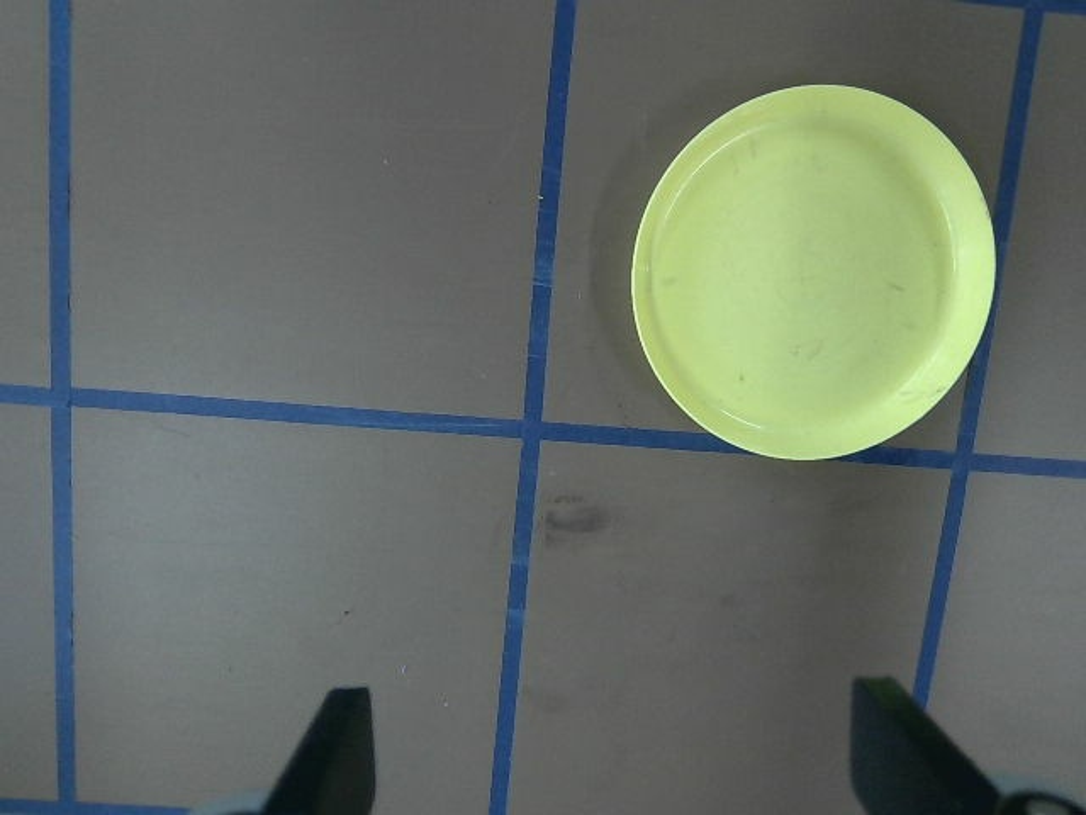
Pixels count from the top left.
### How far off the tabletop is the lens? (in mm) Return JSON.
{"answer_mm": 409}

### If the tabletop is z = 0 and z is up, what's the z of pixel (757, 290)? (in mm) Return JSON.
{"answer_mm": 0}

